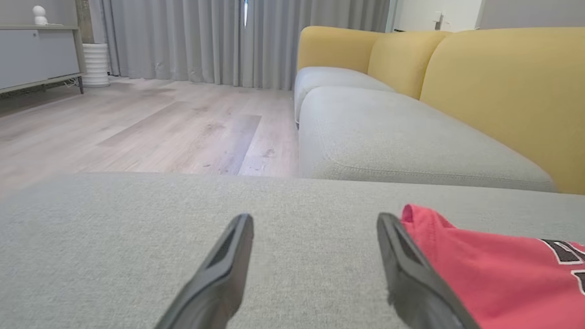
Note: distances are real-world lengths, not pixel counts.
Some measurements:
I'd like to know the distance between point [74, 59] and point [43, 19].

about 32 cm

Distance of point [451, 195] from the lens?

about 43 cm

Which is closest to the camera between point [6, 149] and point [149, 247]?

point [149, 247]

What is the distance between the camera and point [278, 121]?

about 233 cm

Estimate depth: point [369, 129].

about 79 cm

